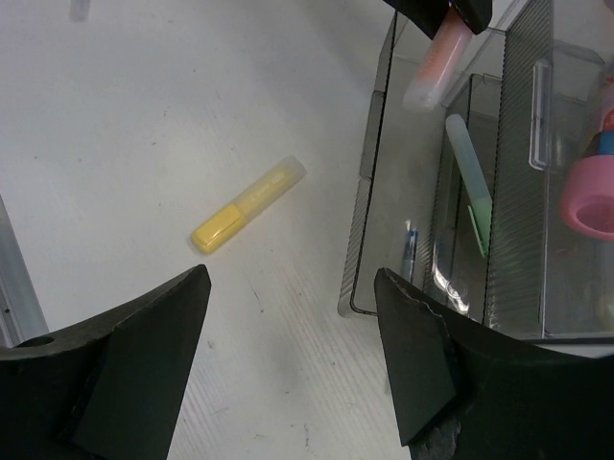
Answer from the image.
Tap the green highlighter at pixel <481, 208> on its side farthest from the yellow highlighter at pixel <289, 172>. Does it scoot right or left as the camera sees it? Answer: Left
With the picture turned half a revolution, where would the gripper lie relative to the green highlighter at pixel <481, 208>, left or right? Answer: Right
